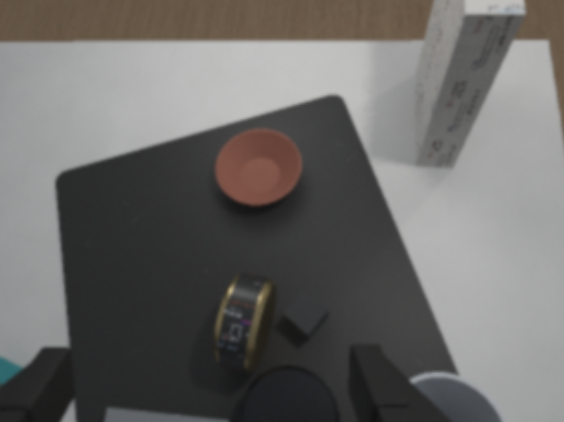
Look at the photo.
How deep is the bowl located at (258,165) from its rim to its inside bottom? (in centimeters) 2.1
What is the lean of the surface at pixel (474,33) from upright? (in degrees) 0
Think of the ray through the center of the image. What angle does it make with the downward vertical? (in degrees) 25
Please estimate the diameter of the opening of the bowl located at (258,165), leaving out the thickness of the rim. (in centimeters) 8.8
